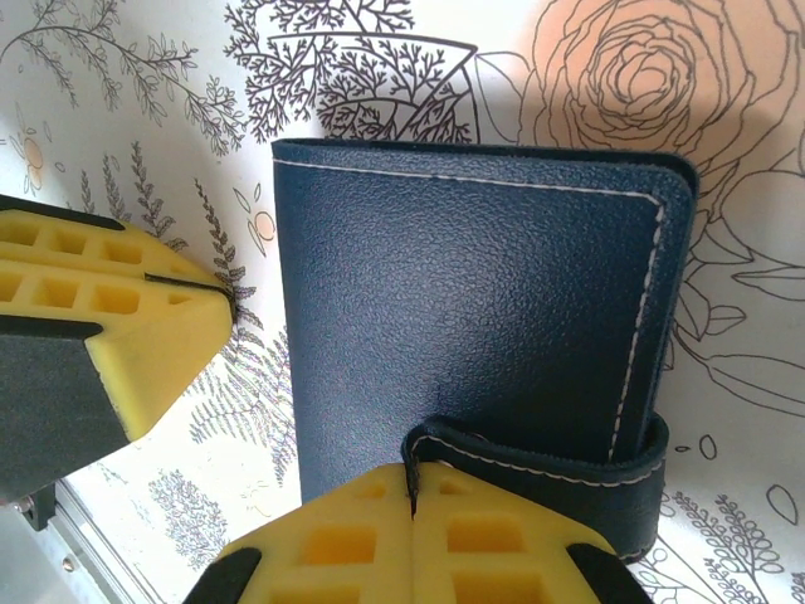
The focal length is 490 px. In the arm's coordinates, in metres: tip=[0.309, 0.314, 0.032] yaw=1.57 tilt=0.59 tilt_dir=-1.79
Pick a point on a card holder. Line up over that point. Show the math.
Card holder: pixel (466, 303)
Spot straight below the gripper: (462, 435)
Error right in the picture ≈ 0.008 m
Error up in the picture ≈ 0.037 m
Picture right, in the arm's axes = (cos(yaw), sin(yaw)) = (cos(1.57), sin(1.57)) = (0.001, 1.000)
Picture up, in the arm's axes = (-sin(yaw), cos(yaw)) = (-1.000, 0.001)
Move = error right × picture right + error up × picture up = 0.008 × (0.001, 1.000) + 0.037 × (-1.000, 0.001) = (-0.037, 0.008) m
New position = tip + move = (0.309, 0.314) + (-0.037, 0.008) = (0.272, 0.322) m
Length of the move = √((-0.037)² + 0.008²) = 0.038 m
Lined up before moving (within 0.02 m)? 0.038 ≥ 0.02, so no
